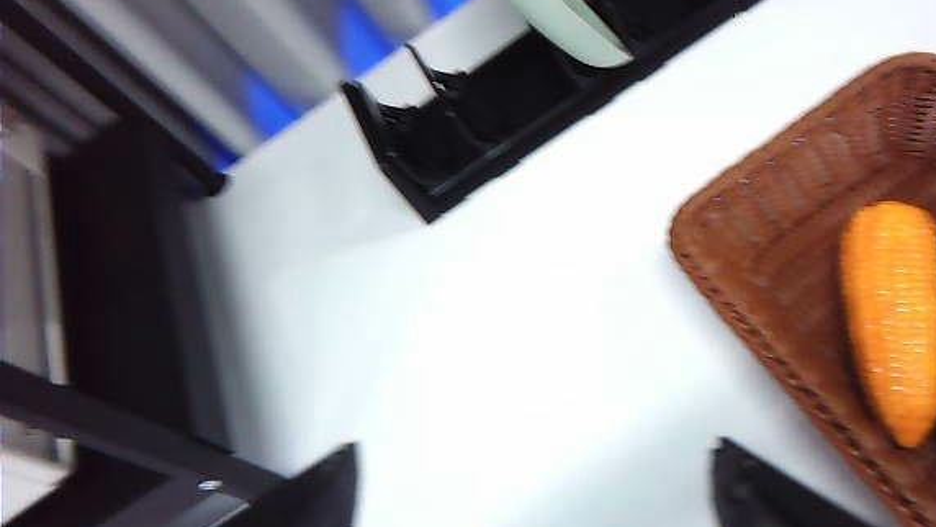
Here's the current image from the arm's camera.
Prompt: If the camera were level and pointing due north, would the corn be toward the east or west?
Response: East

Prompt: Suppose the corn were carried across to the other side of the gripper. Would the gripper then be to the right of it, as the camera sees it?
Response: Yes

